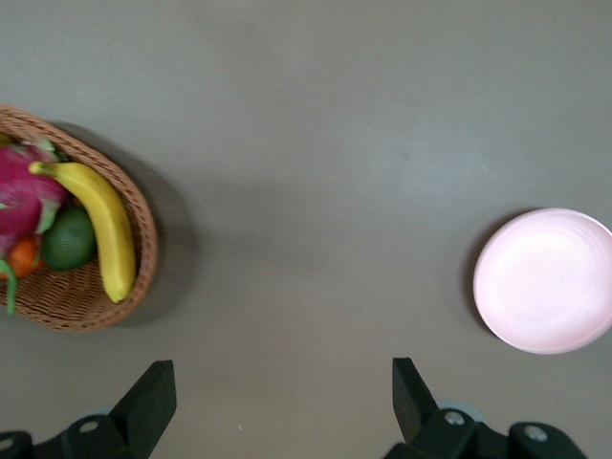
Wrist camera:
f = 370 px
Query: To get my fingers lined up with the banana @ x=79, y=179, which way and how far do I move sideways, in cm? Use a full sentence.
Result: For the fingers to line up with the banana @ x=79, y=179, the hand should shift 26.8 centimeters left.
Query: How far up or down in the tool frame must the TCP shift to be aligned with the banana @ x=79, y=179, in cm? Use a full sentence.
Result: The TCP, moving up or down in gripper coordinates to center on the banana @ x=79, y=179, needs to go 8.9 centimeters up.
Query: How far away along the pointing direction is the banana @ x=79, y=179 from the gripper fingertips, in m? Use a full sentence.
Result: The forward offset of the banana @ x=79, y=179 from the gripper's fingertips along the gripper's pointing direction is 0.304 meters.
